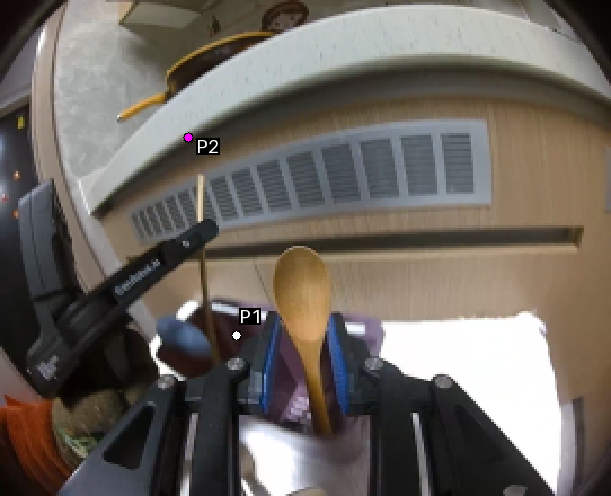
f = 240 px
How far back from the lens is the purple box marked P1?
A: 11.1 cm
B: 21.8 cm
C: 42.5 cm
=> B
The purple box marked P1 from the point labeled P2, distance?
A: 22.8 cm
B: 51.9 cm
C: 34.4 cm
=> A
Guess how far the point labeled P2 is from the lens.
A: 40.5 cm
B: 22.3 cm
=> B
